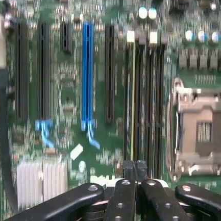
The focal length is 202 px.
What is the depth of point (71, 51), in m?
0.188
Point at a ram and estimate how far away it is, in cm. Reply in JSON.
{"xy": [133, 103], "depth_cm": 19.4}
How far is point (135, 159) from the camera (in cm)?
19.6
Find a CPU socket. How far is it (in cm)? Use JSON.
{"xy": [205, 129], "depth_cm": 20.0}
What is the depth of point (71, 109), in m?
0.192
